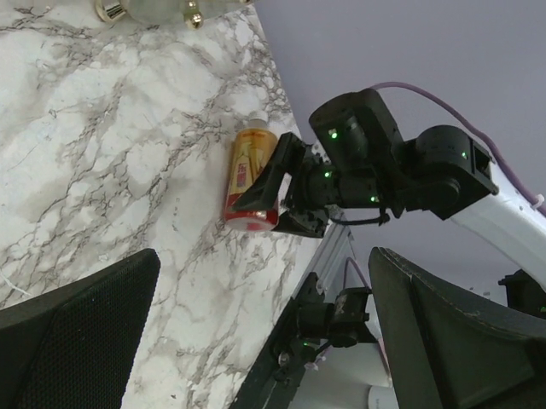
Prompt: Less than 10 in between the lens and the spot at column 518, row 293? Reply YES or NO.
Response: NO.

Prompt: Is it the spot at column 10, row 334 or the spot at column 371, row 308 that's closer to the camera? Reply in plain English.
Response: That's the spot at column 10, row 334.

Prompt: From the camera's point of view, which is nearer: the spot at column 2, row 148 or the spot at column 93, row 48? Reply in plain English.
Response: The spot at column 2, row 148, I think.

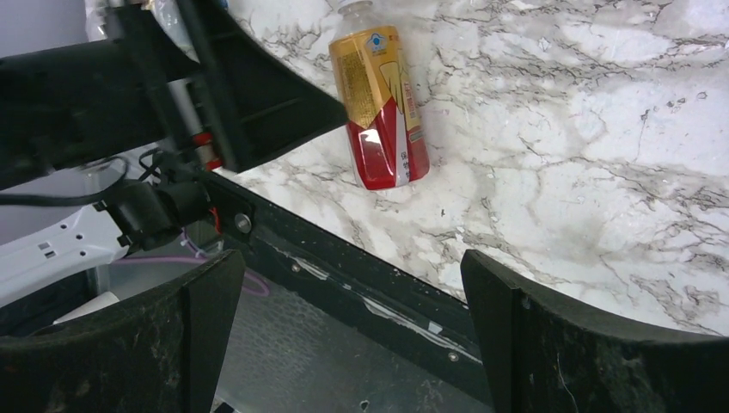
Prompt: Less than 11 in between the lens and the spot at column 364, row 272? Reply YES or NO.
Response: NO.

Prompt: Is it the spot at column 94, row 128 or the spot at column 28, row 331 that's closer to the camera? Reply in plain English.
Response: That's the spot at column 94, row 128.

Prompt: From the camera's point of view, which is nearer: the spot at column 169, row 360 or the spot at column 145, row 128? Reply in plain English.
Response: The spot at column 169, row 360, I think.

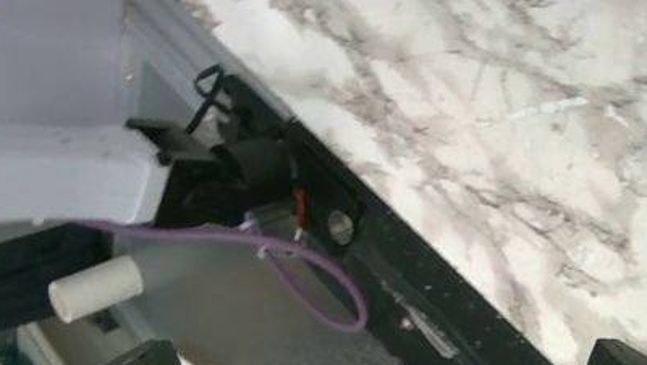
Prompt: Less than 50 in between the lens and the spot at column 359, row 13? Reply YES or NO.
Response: YES.

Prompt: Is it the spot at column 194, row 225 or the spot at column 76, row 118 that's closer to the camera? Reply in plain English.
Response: That's the spot at column 194, row 225.

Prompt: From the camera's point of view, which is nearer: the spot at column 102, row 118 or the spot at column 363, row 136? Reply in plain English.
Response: The spot at column 363, row 136, I think.

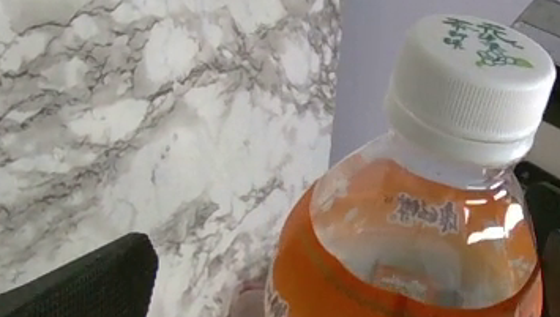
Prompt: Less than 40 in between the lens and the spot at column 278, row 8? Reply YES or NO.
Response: YES.

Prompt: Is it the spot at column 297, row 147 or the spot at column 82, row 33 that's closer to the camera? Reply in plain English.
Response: That's the spot at column 82, row 33.

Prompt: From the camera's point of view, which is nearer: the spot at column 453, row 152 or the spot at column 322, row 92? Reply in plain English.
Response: The spot at column 453, row 152, I think.

